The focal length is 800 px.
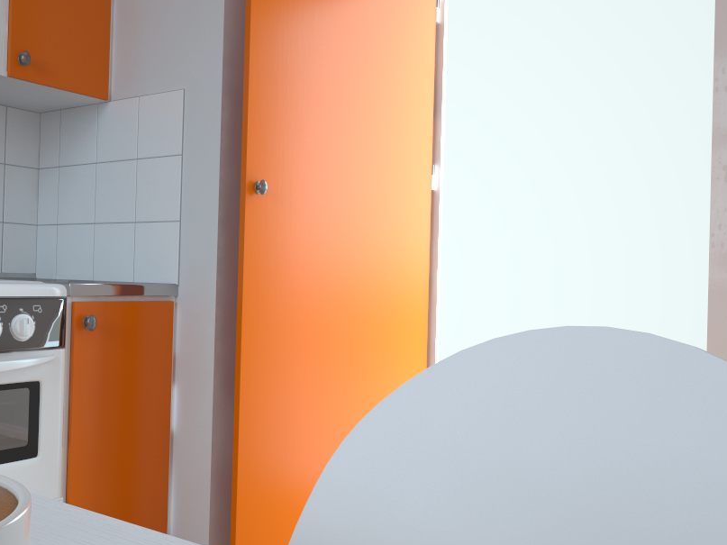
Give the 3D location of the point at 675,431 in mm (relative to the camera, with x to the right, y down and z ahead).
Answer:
(149, 76, 394)

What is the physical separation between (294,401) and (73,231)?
906 mm

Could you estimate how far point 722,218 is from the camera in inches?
90.5

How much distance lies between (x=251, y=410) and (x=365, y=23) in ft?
4.01

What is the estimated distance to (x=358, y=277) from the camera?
8.05 ft

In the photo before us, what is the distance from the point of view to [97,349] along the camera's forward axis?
1984 millimetres

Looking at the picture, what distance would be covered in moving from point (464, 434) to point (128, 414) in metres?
1.73

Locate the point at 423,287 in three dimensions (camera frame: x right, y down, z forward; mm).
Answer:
(204, 52, 2736)

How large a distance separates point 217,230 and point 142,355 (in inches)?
15.4

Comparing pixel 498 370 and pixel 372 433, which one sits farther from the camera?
pixel 372 433

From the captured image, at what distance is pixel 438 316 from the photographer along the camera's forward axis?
2.78m

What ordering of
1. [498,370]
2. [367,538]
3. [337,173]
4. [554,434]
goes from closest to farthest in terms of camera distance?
1. [554,434]
2. [498,370]
3. [367,538]
4. [337,173]

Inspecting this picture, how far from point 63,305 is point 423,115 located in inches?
54.5

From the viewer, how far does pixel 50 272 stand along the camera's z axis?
8.29 feet

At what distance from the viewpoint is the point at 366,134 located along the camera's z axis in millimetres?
2470

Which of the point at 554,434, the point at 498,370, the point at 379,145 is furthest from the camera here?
the point at 379,145

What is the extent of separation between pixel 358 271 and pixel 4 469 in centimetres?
115

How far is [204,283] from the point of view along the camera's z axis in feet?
7.09

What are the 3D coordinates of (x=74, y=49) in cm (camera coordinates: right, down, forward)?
(-84, -65, 227)

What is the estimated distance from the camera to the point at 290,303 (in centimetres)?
221

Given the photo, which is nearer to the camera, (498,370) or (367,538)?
(498,370)

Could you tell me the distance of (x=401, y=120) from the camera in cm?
261

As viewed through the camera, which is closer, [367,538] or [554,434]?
[554,434]
